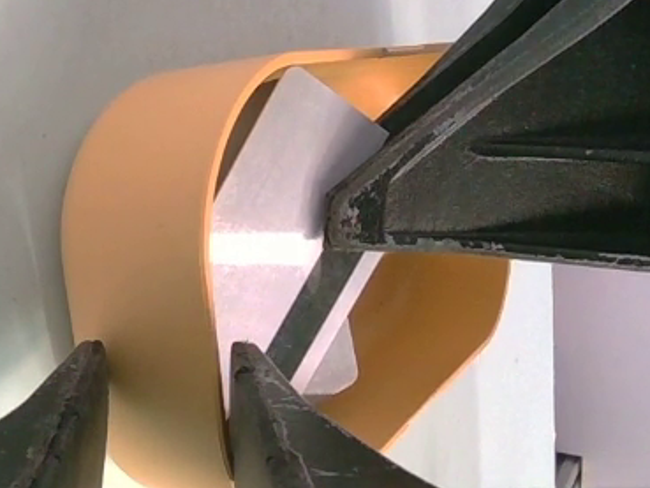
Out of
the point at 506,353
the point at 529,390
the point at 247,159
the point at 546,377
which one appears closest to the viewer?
the point at 247,159

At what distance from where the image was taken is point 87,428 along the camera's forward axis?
0.340 ft

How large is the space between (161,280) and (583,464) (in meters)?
0.616

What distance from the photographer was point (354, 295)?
196 millimetres

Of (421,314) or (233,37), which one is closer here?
(233,37)

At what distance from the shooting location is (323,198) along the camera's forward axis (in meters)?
0.182

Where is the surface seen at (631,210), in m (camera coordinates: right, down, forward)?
(0.065, -0.007, 0.181)

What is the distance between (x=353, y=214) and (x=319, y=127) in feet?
0.069

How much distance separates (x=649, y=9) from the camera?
171 mm

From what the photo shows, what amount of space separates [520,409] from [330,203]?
0.359 meters

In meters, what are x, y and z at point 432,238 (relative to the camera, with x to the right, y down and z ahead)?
(0.023, -0.001, 0.178)

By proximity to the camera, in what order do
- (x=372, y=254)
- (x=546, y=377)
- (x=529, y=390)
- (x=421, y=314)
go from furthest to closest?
1. (x=546, y=377)
2. (x=529, y=390)
3. (x=421, y=314)
4. (x=372, y=254)

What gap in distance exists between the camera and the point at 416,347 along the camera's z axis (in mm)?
253

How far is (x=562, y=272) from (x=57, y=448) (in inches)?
23.22

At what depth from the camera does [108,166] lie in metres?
0.143

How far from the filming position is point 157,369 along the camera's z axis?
13.6cm

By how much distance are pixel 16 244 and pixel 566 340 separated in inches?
22.46

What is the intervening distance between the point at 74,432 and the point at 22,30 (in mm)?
88

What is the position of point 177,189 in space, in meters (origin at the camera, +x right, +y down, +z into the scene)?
(-0.026, -0.010, 0.132)

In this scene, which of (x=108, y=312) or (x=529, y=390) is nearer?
(x=108, y=312)

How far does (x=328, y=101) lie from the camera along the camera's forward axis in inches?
6.92

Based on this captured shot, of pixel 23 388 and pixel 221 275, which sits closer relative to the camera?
pixel 23 388

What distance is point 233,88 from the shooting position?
0.139m
